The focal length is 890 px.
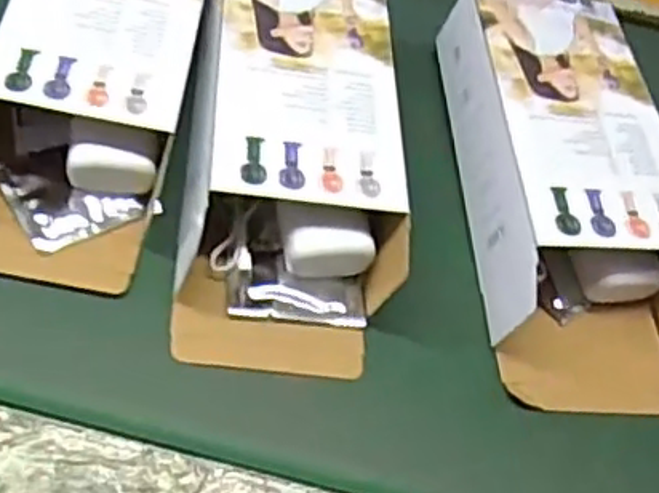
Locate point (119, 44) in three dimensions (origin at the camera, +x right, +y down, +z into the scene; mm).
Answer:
(-109, -105, 454)

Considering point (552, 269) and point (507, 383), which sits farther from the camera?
point (552, 269)

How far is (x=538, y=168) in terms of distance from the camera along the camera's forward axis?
1.534 feet

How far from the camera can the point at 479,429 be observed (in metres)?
0.455

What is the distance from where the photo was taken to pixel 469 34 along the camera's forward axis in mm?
532

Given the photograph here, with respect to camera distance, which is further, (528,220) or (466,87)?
(466,87)

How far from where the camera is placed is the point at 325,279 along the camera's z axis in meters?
0.456

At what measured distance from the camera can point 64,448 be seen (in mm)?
375

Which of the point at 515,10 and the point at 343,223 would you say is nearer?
the point at 343,223

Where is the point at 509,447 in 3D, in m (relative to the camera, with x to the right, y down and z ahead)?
(0.091, 0.102, 0.456)

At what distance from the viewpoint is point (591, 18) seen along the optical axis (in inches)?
21.72

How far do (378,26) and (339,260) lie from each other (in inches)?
5.83

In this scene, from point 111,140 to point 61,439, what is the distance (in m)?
0.149

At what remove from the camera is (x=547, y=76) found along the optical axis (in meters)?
0.510

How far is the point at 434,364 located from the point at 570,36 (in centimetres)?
21.6

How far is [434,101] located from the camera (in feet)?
1.833

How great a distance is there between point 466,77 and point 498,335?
16.1 centimetres

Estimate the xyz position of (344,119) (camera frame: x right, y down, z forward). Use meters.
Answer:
(0.008, -0.065, 0.458)

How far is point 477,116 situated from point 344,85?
86 mm

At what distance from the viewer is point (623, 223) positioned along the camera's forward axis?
0.459m

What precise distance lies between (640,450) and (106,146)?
315 mm
